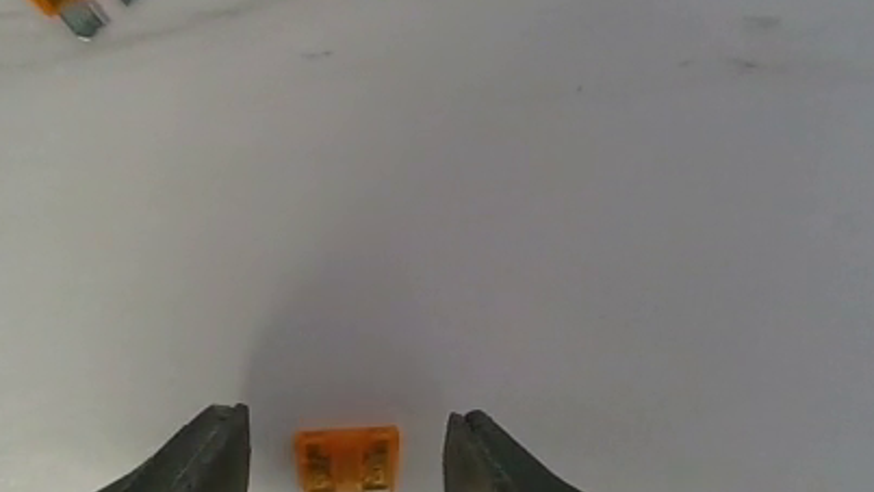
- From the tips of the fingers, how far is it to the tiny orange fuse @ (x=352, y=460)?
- 11 millimeters
